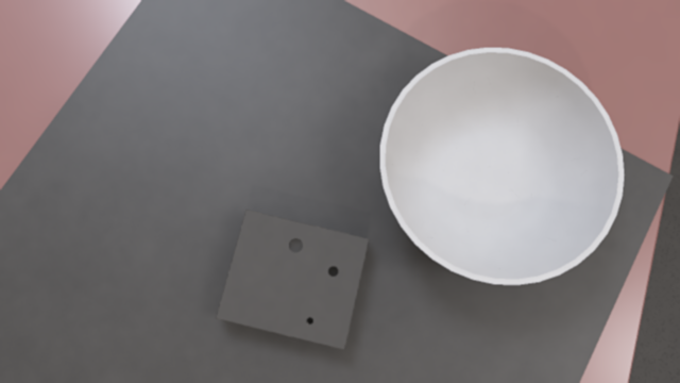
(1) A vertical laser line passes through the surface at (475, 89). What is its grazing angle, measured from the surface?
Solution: 41°
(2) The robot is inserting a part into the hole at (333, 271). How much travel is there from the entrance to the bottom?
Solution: 0.6 cm
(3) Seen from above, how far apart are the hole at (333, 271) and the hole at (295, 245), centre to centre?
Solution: 2.8 cm
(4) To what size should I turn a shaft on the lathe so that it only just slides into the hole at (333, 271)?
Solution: 0.7 cm
